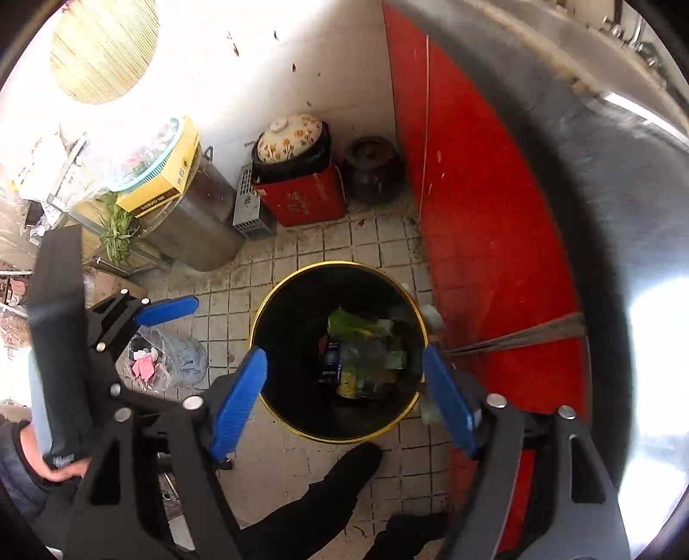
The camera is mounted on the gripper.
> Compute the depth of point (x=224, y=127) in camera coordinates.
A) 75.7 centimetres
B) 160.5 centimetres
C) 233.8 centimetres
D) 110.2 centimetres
A)
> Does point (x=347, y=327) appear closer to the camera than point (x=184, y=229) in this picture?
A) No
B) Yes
B)
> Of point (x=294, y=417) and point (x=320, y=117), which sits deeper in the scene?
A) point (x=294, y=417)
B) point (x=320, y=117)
B)
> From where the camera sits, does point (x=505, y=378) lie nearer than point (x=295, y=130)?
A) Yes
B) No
A)
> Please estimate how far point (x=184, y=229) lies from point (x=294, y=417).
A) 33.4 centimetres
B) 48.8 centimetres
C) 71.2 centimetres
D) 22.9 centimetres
C)
